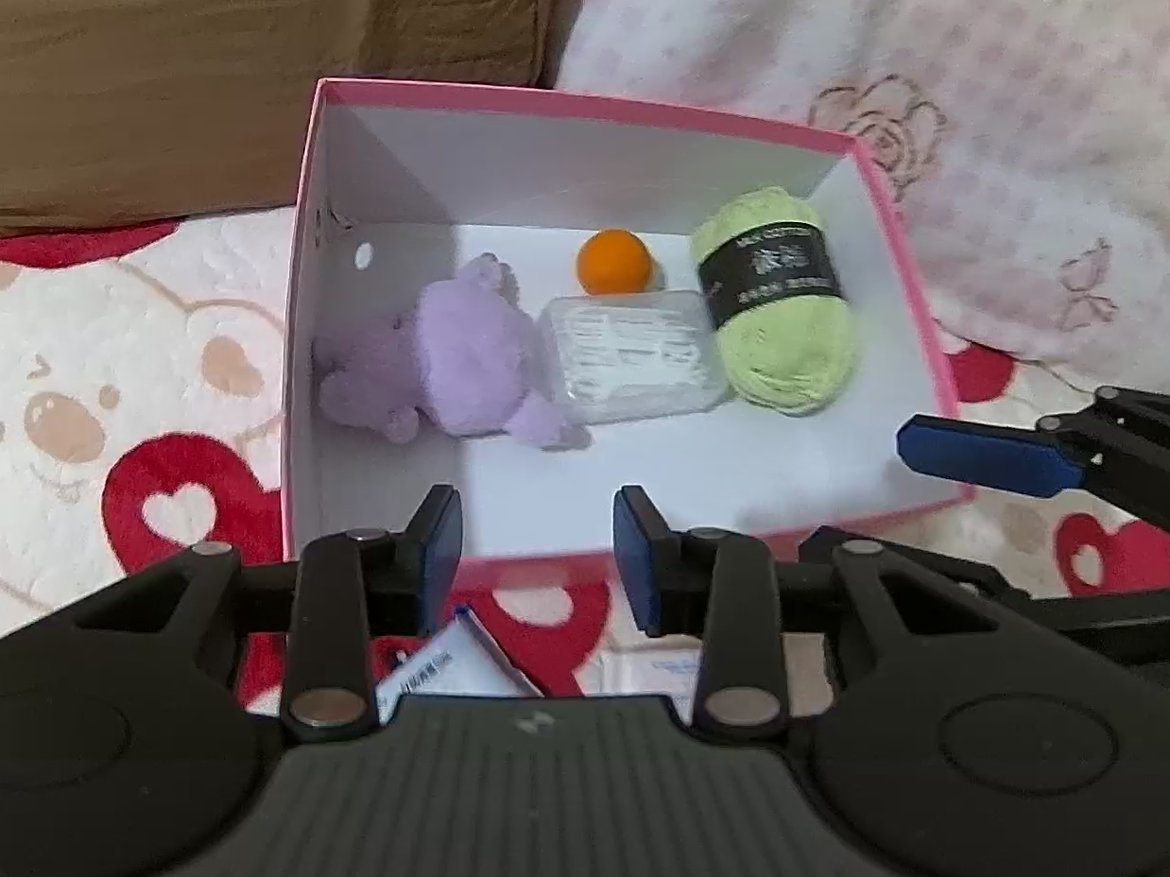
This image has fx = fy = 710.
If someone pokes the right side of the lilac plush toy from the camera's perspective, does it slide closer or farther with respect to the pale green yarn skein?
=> farther
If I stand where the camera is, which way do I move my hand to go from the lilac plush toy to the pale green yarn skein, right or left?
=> right
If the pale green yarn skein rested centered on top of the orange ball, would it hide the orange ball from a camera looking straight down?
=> yes
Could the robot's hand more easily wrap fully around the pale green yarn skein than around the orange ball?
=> no
